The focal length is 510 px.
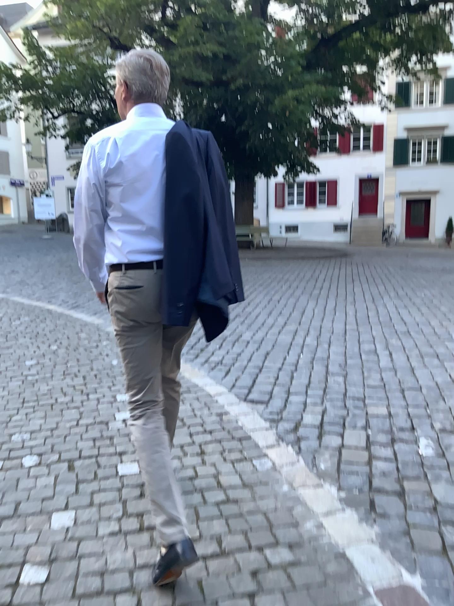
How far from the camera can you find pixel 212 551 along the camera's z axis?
1906mm

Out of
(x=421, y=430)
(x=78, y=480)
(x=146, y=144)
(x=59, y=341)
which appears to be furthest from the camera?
(x=59, y=341)

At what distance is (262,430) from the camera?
298 cm

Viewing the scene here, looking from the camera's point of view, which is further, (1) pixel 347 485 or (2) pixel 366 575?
(1) pixel 347 485

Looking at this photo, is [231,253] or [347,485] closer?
[231,253]

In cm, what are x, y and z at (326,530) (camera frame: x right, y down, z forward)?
(41, 95, 207)

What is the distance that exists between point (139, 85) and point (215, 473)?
1.77 meters

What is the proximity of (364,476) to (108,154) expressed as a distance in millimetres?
1903

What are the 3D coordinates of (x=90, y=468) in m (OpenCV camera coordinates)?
(-0.67, 0.85, 2.51)

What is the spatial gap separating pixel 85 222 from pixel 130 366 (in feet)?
1.75

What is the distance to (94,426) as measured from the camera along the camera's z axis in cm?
300

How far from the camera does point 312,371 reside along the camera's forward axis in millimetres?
4004

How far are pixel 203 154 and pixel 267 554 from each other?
4.89ft

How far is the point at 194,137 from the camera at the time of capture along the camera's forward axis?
5.77 ft

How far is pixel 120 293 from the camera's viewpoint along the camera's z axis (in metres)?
1.77

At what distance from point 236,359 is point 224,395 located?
0.87 meters

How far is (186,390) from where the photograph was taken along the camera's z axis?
360 cm

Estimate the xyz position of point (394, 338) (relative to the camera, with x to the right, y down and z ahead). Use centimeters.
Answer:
(162, 40, 484)

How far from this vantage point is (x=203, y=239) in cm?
172

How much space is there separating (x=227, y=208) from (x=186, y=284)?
32cm

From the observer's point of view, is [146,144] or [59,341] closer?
[146,144]

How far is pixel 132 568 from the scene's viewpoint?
1.80m

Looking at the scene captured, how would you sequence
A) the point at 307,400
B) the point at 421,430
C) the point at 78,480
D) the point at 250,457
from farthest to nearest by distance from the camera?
the point at 307,400 > the point at 421,430 > the point at 250,457 > the point at 78,480
